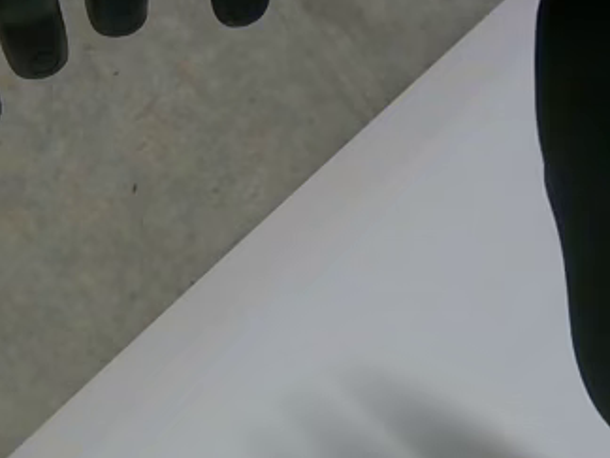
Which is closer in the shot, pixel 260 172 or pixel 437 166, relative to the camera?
pixel 437 166

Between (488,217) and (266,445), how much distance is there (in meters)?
0.164

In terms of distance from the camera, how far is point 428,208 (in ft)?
1.492

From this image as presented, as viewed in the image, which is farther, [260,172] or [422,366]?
[260,172]

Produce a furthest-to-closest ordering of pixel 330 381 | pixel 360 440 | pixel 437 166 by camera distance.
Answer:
pixel 437 166
pixel 330 381
pixel 360 440

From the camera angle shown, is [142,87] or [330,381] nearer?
[330,381]

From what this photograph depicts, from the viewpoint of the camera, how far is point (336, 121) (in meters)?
0.706

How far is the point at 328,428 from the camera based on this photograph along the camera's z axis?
33.4 cm

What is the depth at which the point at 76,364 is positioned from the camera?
653 millimetres

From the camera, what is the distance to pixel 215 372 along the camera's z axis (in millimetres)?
473

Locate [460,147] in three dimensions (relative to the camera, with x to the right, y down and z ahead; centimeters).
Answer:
(10.1, -5.2, 49.8)

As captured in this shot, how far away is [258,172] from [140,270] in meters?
0.141

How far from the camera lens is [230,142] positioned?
0.676m

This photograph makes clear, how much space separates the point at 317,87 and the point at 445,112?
0.505 feet

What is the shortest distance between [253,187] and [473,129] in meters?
0.241

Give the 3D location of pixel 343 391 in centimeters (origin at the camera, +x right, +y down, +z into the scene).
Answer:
(1.8, 7.8, 35.1)

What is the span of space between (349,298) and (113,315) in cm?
30.8

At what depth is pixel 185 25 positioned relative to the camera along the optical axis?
653 millimetres

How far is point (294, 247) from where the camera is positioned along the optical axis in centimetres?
56.6

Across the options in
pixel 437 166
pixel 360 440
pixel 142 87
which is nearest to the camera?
pixel 360 440

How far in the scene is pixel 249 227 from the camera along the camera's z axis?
68.8 centimetres

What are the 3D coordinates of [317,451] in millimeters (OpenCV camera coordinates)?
(5, 100, 326)

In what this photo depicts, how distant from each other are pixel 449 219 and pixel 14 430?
0.449m
